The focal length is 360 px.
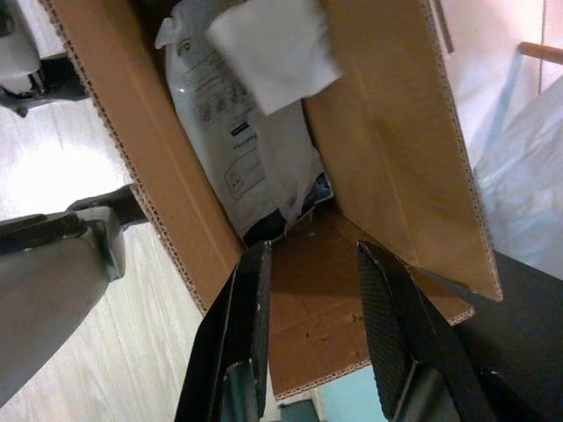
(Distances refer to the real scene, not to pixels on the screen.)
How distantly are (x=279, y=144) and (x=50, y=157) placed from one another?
1.450 feet

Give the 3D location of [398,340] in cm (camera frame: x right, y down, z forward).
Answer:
(2.3, 2.6, 7.0)

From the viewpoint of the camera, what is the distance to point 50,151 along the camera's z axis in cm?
59.6

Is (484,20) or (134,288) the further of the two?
(134,288)

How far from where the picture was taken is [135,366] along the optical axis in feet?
2.73

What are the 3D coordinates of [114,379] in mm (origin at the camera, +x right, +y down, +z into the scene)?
(-391, 399, 818)

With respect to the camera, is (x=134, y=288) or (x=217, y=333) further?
(x=134, y=288)

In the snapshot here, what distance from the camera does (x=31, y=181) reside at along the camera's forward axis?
597 mm

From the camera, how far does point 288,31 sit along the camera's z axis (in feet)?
0.96

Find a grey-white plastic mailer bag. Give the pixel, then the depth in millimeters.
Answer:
[237, 132], 358 millimeters

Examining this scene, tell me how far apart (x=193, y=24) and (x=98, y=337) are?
712mm

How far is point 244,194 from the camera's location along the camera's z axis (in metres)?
0.38

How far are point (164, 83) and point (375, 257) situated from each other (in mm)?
299

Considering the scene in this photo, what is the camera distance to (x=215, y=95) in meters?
0.34

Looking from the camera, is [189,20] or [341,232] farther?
[341,232]

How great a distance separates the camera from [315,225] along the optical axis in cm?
46.4

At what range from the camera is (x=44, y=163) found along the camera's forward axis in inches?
23.44

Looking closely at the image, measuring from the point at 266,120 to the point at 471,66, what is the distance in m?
0.44
